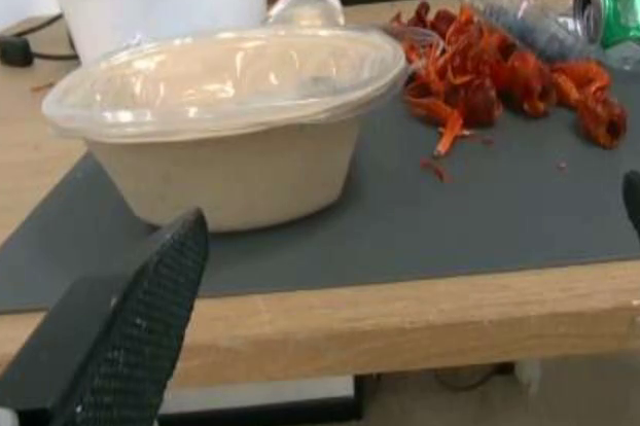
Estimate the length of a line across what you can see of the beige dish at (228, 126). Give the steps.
Real span ≈ 13.0 cm
Endpoints: (217, 35), (241, 230)
Apparent span = √((241 - 217)² + (230 - 35)²) = 196 px
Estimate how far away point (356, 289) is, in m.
0.252
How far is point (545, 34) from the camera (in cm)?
42.9
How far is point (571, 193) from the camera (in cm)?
30.1
